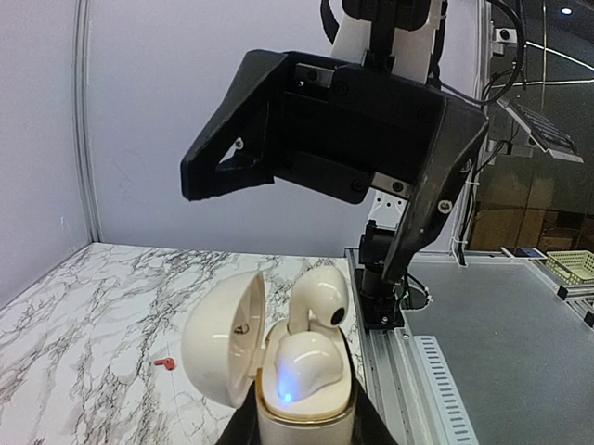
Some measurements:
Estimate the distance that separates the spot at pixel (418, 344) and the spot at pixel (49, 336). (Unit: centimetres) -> Straight line: 61.3 centimetres.
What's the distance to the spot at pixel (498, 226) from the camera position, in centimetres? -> Looks like 243.2 centimetres.
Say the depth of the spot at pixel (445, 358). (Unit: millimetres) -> Approximately 412 millimetres.
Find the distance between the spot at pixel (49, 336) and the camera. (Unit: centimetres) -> Roughly 39.0 centimetres.
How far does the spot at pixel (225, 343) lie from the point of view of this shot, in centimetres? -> Close to 7.2 centimetres.
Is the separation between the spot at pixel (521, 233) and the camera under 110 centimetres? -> no
